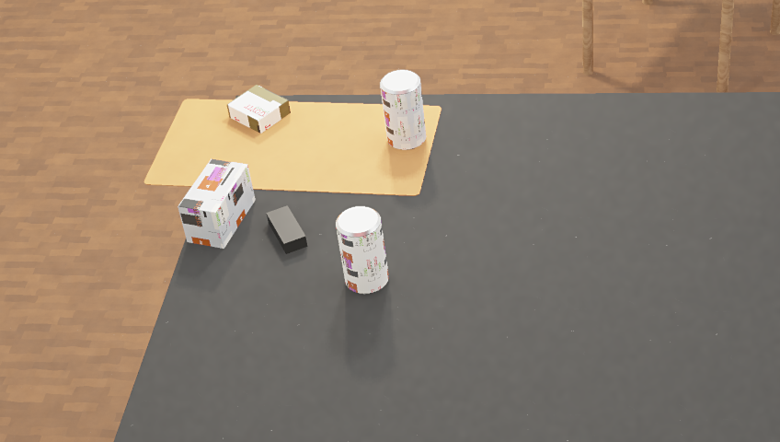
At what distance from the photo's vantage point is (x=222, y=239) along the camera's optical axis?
216.3 cm

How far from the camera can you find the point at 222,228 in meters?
2.157

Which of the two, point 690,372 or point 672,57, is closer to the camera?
point 690,372

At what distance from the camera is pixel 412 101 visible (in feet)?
7.384

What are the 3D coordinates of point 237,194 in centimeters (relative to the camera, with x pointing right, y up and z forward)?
(-24.1, 4.1, 219.1)

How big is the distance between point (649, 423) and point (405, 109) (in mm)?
697

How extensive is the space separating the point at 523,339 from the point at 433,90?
6.168 ft

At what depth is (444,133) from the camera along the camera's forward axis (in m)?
2.340

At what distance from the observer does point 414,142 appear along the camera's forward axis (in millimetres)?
2302

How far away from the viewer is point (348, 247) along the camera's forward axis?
2004 mm

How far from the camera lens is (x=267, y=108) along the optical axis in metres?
2.396

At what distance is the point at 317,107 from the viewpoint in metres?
2.432

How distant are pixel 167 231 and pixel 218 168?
4.136ft

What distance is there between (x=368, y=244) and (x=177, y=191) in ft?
5.361

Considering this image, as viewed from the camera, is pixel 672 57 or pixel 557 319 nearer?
pixel 557 319

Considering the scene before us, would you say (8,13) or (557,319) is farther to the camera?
(8,13)

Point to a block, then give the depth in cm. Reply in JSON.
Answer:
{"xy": [286, 229], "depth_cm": 216.0}

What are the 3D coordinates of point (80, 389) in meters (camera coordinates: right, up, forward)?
(-0.682, -0.372, 3.053)
